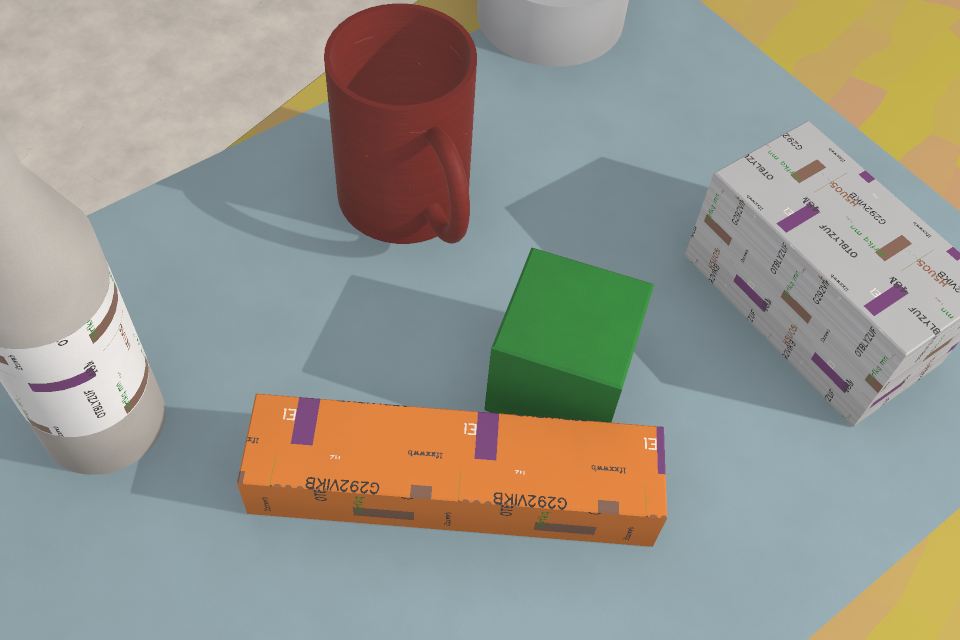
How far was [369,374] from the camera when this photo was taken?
0.545 metres

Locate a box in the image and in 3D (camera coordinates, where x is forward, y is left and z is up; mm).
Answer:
(454,470), at (478, 12, -68)

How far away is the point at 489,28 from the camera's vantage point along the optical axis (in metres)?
0.680

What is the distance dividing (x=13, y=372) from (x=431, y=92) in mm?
274

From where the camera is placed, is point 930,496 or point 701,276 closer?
point 930,496

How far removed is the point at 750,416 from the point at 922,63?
0.309m

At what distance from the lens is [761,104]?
667 mm

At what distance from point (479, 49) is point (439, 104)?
18.8cm

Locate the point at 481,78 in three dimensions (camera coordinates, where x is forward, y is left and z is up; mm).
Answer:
(668, -1, 153)

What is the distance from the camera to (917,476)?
20.78 inches

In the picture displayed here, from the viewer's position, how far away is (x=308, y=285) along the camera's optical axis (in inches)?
22.58

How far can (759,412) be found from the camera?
0.544 m

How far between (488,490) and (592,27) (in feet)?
1.064

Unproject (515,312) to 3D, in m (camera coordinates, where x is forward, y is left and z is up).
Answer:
(0.495, -0.017, 0.004)

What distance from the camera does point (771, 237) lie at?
52.3 centimetres

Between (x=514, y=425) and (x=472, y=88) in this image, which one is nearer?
(x=514, y=425)

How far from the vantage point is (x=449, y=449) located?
19.03 inches

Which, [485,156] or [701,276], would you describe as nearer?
[701,276]
